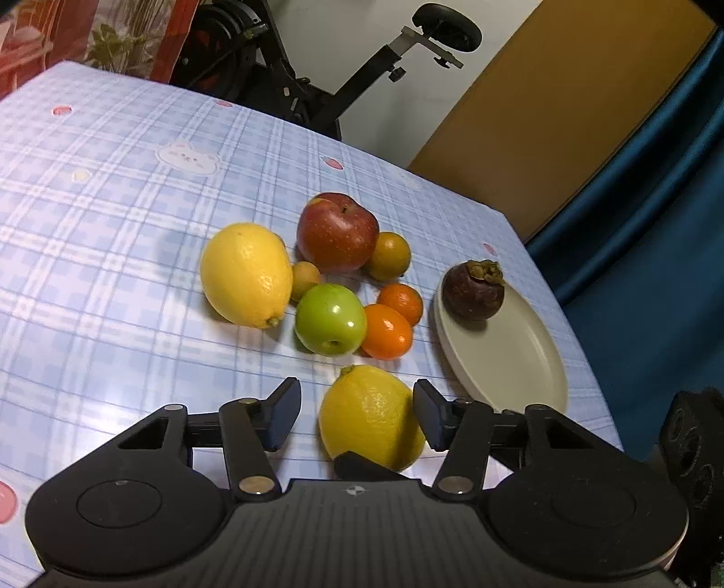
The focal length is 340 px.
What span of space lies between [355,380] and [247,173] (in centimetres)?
24.5

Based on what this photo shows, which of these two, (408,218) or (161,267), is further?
(408,218)

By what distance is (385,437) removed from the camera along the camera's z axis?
13.5cm

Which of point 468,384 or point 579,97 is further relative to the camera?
point 579,97

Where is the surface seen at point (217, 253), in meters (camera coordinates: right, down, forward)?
(-0.075, -0.028, 0.168)

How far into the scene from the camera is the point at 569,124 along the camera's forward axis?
1.647ft

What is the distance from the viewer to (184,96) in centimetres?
33.6

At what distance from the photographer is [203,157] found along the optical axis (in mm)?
281

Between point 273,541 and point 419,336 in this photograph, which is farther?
point 419,336

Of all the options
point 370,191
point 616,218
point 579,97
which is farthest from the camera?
point 616,218

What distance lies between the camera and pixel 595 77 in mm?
418

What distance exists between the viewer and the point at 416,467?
0.204 m

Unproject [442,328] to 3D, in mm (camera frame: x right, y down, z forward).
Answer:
(69, 18, 269)

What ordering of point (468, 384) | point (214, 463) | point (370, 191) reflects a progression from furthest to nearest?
1. point (370, 191)
2. point (468, 384)
3. point (214, 463)

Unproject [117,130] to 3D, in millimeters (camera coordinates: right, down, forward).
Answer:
(-240, -175, 242)

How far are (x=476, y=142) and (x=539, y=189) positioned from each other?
0.166 m

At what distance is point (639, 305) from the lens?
1.404 ft

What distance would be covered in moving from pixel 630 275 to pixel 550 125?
1.064 ft

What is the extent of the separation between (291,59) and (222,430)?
54.92 inches

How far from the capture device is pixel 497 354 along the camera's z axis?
317 millimetres

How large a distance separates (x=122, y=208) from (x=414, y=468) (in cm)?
27.9

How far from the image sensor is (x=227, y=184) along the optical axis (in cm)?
27.5

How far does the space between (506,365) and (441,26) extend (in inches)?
32.94
